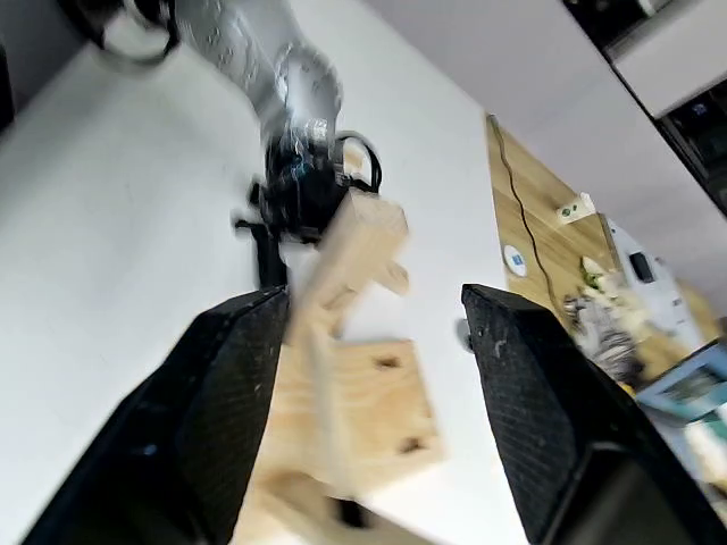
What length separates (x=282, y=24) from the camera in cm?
27.6

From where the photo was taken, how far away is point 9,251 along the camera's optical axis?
27.3cm

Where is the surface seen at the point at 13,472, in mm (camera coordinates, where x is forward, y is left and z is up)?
(226, 240, -127)

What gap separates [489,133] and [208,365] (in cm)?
106.3

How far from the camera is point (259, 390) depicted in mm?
82

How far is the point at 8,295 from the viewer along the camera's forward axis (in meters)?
0.262

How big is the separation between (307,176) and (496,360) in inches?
9.39

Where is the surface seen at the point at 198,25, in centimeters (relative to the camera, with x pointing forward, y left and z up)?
(28.2, 14.1, 21.3)

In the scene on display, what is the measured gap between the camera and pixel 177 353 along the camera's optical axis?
62mm

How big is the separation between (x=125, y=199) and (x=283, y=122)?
190mm

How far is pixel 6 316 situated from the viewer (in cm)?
25.6

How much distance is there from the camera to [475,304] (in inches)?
3.67

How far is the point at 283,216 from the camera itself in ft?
0.953

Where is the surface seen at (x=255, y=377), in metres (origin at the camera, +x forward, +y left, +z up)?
(0.079, 0.026, -0.021)

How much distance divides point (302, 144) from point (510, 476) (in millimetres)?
270

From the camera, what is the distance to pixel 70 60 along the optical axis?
0.363 m
